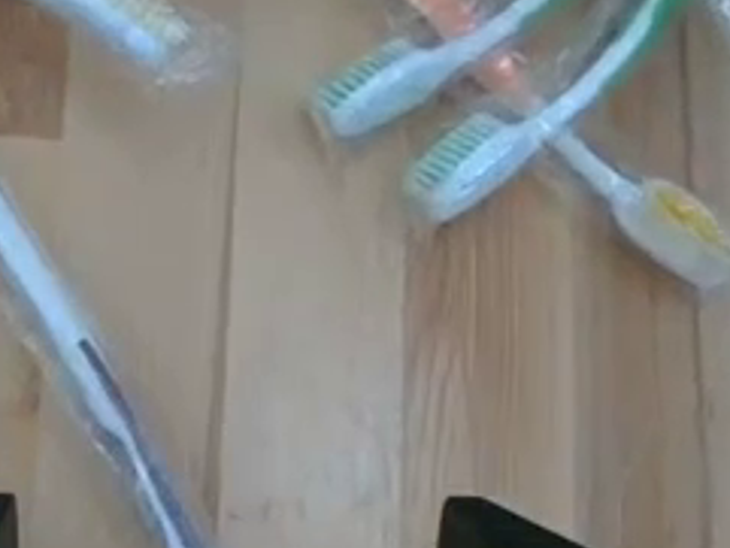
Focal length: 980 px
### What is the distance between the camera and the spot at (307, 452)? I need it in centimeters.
About 23 centimeters from the camera.

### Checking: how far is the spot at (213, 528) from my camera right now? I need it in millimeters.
It's roughly 223 millimeters from the lens.

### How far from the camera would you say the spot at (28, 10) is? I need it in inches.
Its depth is about 10 inches.

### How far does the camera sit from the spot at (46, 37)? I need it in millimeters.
Somewhere near 241 millimeters.

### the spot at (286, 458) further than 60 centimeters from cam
no

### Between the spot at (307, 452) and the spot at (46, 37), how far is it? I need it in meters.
It's about 0.12 meters.

